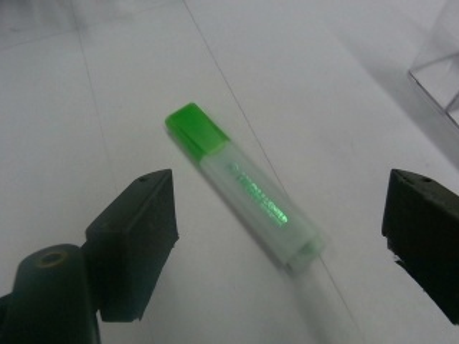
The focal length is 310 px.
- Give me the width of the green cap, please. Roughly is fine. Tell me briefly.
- Maybe 22mm.
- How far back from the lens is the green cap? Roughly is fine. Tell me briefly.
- Around 181mm.
